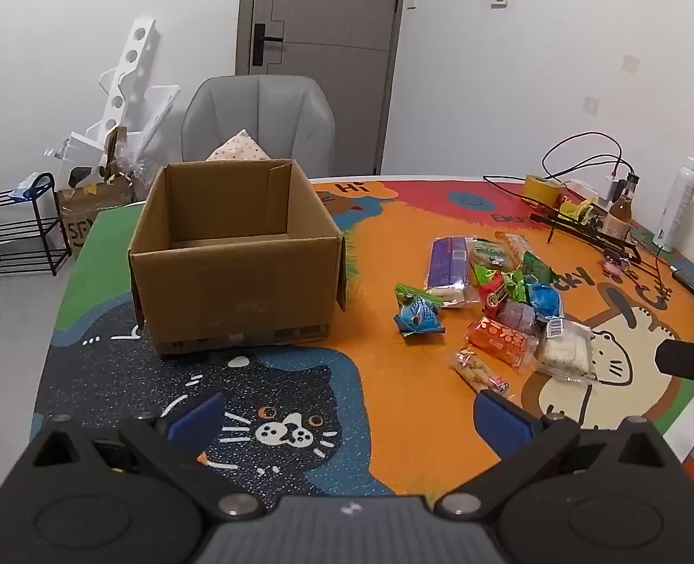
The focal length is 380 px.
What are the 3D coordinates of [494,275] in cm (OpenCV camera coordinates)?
(16.0, -0.8, 39.3)

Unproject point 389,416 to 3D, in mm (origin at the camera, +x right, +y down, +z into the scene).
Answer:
(32, 99, 266)

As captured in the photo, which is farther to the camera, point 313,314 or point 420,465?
point 313,314

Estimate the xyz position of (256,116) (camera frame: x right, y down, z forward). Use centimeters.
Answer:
(-28.9, -53.0, 111.1)

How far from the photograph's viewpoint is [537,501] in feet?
0.171

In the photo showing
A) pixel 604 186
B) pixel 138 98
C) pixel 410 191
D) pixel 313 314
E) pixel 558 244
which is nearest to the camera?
pixel 313 314

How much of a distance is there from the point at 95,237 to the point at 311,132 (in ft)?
2.644

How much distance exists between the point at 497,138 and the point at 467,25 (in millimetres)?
560

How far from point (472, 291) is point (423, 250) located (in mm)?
132

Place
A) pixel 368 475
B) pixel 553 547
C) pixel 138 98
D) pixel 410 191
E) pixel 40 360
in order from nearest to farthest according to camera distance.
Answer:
pixel 553 547 < pixel 368 475 < pixel 410 191 < pixel 40 360 < pixel 138 98

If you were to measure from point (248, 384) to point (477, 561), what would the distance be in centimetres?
25.8

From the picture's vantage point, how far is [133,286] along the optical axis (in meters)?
0.245

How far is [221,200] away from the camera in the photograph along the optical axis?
42.5 centimetres

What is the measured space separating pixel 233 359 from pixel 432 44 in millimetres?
1857

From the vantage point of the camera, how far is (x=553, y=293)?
0.368m

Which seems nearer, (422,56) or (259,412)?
(259,412)

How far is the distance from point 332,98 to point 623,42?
5.153 feet

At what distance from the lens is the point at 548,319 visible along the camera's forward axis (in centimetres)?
34.6

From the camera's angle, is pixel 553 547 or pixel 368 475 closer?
pixel 553 547

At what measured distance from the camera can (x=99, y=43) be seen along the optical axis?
1.293 metres

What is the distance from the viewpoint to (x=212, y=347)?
294 millimetres

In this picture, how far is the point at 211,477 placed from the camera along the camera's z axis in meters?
0.063

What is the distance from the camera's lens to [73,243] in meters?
1.526
